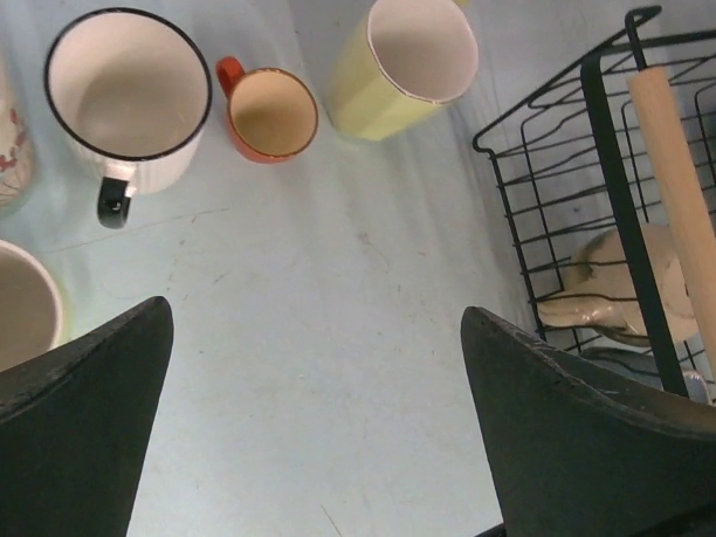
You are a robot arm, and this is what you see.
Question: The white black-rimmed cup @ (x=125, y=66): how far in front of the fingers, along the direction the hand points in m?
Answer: around 0.225 metres

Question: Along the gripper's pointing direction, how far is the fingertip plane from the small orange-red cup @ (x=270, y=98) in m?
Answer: around 0.245 metres

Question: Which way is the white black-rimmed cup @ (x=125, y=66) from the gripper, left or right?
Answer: left

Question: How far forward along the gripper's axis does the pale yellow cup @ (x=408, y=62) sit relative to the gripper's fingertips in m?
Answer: around 0.268 metres

